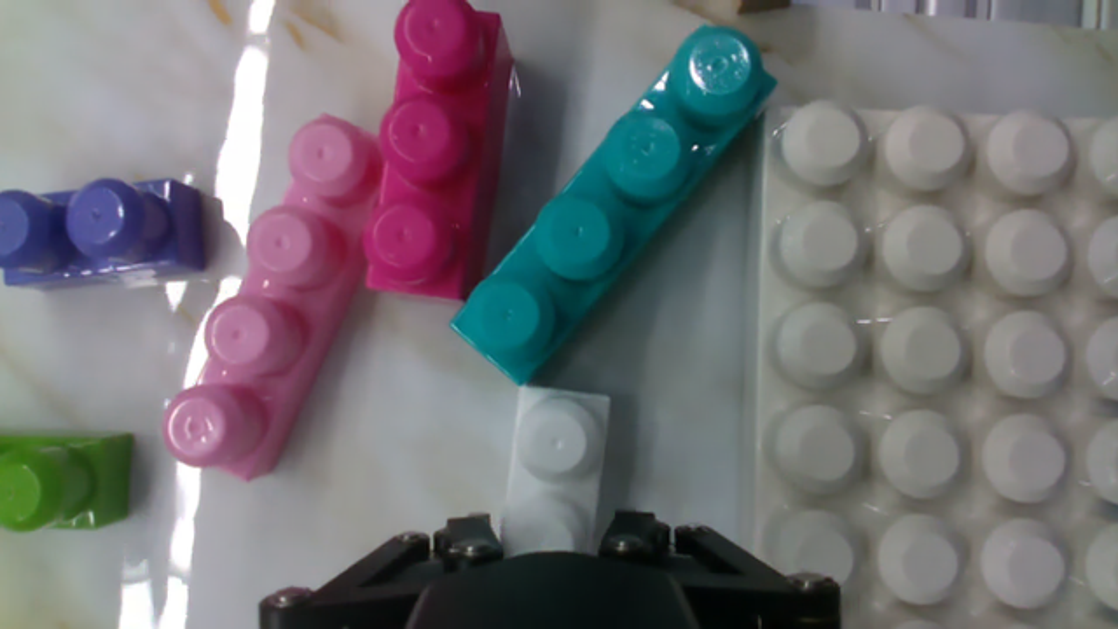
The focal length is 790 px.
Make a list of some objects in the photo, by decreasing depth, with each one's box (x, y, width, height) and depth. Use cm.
blue toy brick: [0, 178, 204, 112], 25.7 cm
green toy brick: [0, 433, 133, 98], 25.5 cm
magenta toy brick: [164, 115, 217, 365], 25.1 cm
white studded baseplate: [746, 101, 372, 528], 24.8 cm
magenta toy brick: [363, 0, 151, 301], 23.6 cm
blue toy brick: [451, 26, 325, 358], 23.4 cm

